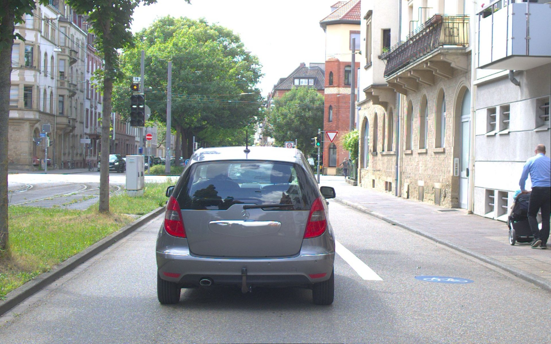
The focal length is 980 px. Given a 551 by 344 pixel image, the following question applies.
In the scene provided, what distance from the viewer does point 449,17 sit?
90.0 ft

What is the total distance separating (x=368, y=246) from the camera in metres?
17.1

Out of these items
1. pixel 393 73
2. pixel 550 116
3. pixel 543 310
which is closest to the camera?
pixel 543 310

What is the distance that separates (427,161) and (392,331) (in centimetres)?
2706

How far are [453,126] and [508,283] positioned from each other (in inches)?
787

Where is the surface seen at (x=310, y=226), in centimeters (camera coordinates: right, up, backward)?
(34, -53, -911)

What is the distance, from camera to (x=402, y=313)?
31.4 feet

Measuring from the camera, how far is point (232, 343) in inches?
309

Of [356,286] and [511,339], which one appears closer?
[511,339]

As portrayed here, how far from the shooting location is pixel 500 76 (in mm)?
24951

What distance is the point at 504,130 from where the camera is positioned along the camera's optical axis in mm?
24220

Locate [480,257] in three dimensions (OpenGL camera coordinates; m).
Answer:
(3.33, -1.43, -15.84)

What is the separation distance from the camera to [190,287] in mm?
8997

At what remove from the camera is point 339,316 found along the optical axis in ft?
30.2

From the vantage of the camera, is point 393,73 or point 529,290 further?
point 393,73

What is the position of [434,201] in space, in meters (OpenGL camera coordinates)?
(5.43, -1.13, -33.31)

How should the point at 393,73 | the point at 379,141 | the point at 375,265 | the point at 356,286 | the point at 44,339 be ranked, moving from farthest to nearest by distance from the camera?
the point at 379,141, the point at 393,73, the point at 375,265, the point at 356,286, the point at 44,339

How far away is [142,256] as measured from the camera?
48.3 ft

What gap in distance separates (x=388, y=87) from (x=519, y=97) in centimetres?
1805

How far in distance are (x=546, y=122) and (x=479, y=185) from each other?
227 inches

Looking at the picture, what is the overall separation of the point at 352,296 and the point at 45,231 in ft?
28.7

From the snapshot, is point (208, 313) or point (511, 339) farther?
point (208, 313)

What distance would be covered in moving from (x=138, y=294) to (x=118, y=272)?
6.55 feet
